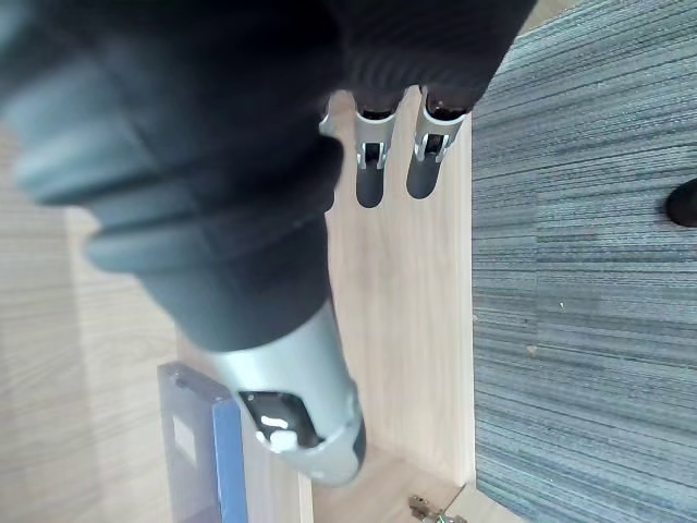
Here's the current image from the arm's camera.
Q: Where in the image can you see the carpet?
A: (x=577, y=327)
